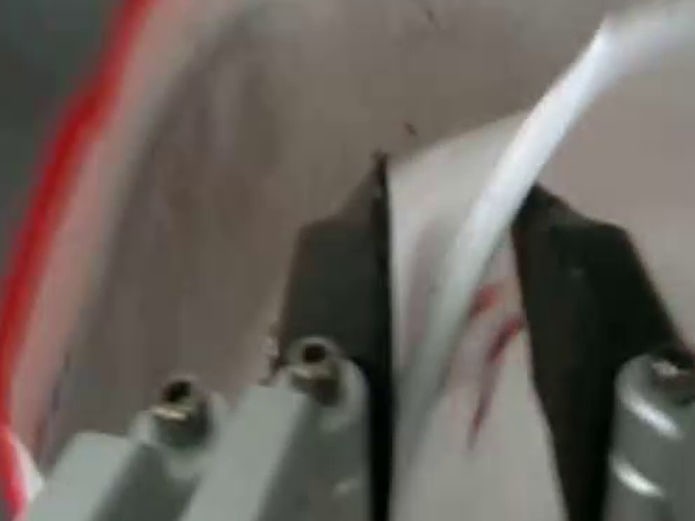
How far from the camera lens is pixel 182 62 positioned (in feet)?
0.51

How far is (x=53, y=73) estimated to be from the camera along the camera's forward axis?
555 millimetres

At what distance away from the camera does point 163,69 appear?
0.500ft

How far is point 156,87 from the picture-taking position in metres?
0.15
